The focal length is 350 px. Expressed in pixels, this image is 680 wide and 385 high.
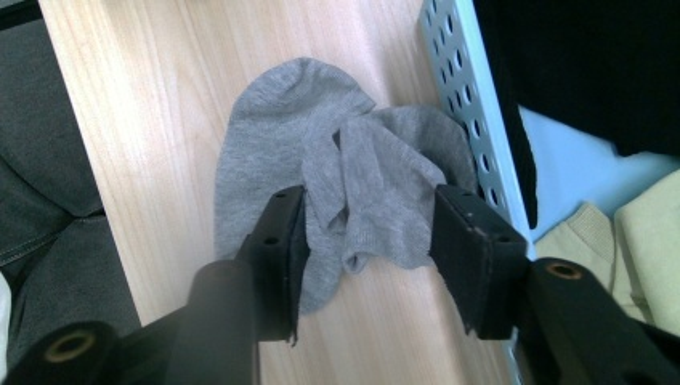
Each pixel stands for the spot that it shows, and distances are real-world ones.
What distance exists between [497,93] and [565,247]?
9.5cm

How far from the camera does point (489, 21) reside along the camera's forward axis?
0.18m

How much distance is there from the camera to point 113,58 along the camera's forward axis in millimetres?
207

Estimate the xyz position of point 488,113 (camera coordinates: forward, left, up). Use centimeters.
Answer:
(11.8, -5.1, 2.7)

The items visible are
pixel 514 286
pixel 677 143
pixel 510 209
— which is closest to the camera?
pixel 514 286

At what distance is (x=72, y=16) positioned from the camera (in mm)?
208

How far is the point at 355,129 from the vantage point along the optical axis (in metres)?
0.17

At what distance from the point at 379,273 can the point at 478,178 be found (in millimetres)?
84

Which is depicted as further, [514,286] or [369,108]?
[369,108]

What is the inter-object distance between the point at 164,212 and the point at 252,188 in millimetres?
62

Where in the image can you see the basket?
(472, 97)

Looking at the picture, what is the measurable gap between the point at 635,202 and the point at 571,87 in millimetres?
70

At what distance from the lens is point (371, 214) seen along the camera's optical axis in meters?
0.18

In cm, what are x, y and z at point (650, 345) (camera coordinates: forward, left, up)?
(5.0, -4.4, -2.2)

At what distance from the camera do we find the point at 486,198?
6.09 inches

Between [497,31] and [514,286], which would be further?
[497,31]

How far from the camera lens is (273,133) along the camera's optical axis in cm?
19.9

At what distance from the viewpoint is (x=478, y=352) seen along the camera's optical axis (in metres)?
0.20
